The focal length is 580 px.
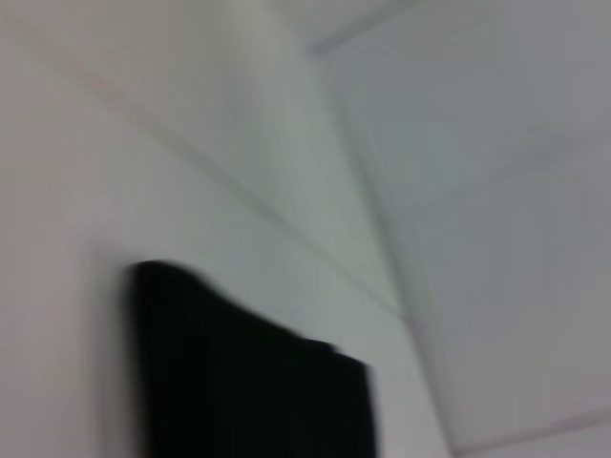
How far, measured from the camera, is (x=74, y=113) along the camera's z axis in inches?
11.49

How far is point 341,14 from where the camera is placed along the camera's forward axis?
1015 millimetres

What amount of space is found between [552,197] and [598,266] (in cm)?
11.7

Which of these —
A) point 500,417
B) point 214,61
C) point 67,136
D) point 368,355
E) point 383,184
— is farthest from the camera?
point 383,184

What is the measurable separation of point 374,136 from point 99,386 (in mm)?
830

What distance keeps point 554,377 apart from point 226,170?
58.2cm

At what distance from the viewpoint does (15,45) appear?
0.270m

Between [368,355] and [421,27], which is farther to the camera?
[421,27]

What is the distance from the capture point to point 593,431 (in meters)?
0.750

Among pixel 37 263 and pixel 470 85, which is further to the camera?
pixel 470 85

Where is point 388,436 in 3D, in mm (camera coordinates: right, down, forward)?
(84, 194, 556)

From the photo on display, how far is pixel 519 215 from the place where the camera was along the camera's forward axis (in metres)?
0.868

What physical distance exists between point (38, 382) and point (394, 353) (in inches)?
20.80

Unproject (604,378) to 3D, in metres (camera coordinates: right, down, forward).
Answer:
(0.397, 0.190, 0.762)

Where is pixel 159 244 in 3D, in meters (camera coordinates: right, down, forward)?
(-0.076, 0.007, 0.317)

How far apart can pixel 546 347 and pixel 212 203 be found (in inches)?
23.45

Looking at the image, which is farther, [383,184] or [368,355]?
[383,184]

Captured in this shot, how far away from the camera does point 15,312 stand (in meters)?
0.214

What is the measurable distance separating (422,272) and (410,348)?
0.165 meters

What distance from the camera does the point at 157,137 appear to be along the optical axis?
0.358 m

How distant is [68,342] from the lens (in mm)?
232

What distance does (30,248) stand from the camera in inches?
9.11

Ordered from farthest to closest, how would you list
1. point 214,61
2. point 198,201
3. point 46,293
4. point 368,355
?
point 368,355 → point 214,61 → point 198,201 → point 46,293
